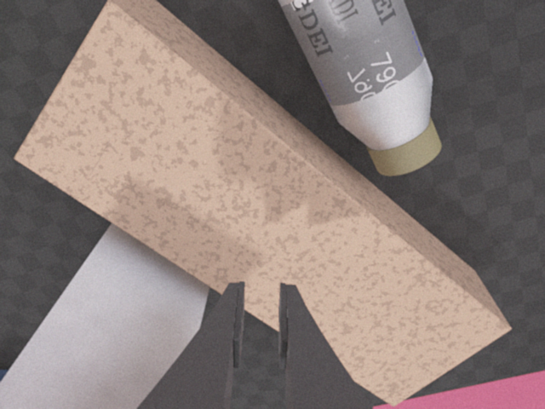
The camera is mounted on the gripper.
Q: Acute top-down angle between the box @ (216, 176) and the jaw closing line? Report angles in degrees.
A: 38 deg
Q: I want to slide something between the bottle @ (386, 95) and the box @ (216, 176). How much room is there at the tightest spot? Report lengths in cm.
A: 1.1 centimetres
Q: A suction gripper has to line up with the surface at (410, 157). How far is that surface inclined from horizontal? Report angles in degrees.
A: 2 deg
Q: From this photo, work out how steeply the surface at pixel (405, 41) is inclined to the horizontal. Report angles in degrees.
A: 43 deg
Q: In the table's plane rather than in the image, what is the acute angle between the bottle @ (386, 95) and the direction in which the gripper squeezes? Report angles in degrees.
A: 59 deg
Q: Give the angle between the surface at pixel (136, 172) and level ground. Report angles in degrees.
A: 0 deg
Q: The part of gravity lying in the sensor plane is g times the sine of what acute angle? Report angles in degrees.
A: 28 deg
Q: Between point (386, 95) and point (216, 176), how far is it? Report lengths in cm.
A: 7.4 centimetres
